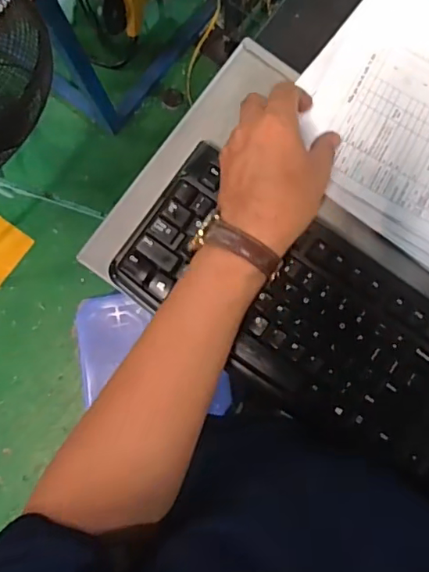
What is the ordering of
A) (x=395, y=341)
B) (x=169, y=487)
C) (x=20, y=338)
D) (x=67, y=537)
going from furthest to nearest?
(x=20, y=338) → (x=395, y=341) → (x=169, y=487) → (x=67, y=537)

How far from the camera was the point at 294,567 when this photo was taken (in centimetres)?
28.7

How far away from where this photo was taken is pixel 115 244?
0.48 meters

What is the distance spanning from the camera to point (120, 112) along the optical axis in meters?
1.54

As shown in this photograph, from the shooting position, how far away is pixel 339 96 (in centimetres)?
46.7

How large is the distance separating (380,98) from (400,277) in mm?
167

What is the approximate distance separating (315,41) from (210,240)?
0.25 metres

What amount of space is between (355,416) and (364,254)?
0.455ft

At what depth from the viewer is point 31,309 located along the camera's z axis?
1.55 m

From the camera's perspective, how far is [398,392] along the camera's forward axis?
1.473 feet

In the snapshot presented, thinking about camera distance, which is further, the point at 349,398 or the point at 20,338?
the point at 20,338

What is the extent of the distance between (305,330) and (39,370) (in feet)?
4.24

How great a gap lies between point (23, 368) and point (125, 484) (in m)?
1.30

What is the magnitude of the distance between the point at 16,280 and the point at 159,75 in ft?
2.38

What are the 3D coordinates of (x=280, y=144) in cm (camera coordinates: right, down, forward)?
(4.8, -10.3, 36.6)

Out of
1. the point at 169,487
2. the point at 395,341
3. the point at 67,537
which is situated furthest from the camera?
the point at 395,341

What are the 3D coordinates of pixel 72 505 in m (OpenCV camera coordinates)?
(-0.086, 0.134, 0.350)

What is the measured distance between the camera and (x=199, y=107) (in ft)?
1.55

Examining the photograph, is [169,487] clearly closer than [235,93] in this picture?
Yes

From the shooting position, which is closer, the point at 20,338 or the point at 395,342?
the point at 395,342

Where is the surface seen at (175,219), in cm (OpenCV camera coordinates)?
(-3.2, -5.9, 45.4)

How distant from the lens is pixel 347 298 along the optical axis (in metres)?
0.45

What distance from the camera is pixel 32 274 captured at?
61.05 inches
